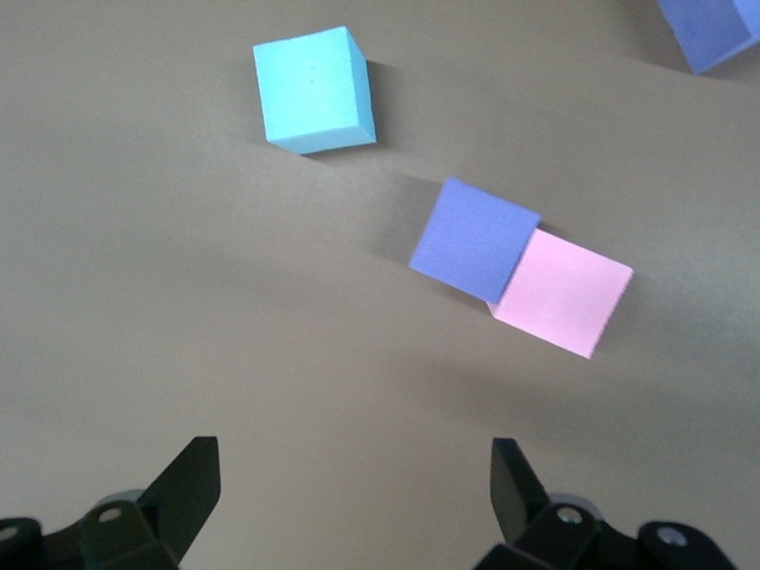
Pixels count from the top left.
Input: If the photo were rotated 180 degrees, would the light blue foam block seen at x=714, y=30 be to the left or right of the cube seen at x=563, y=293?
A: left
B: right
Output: A: left
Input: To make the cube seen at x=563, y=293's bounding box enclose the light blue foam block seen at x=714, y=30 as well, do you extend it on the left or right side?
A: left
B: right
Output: B: right
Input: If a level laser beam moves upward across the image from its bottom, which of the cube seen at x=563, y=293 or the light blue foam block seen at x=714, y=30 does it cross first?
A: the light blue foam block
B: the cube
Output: B: the cube
